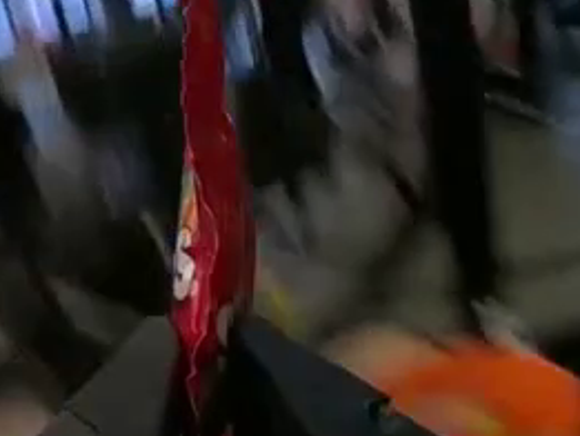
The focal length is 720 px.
how far apart the surface at (x=181, y=341) and the surface at (x=405, y=381)
(Unit: millimetres)
Answer:
551
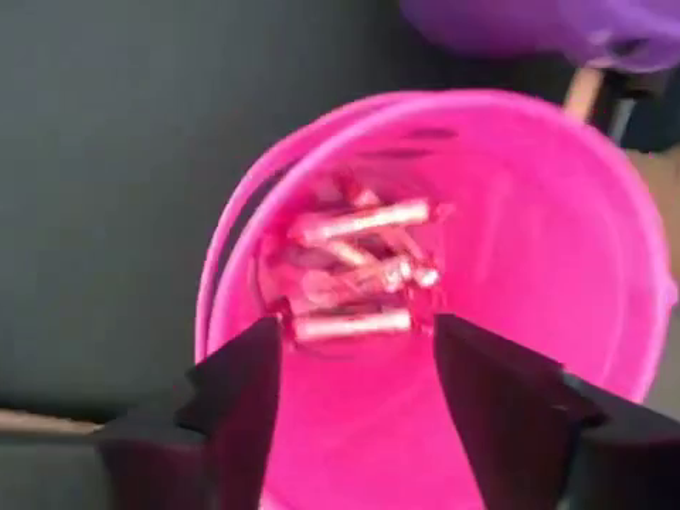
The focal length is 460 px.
how far apart the surface at (x=645, y=418) and the surface at (x=527, y=210)
(Unit: millimetres)
Answer:
136
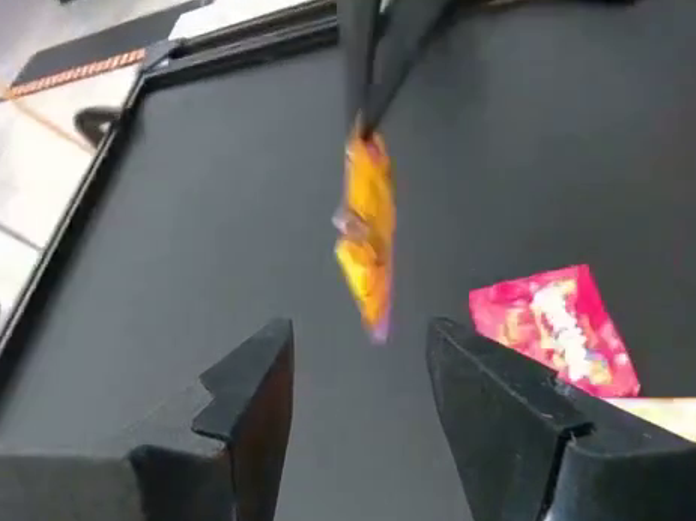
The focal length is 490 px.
how far apart the surface at (x=433, y=265) and the surface at (x=528, y=236)
(Unit: millimetres)
Answer:
66
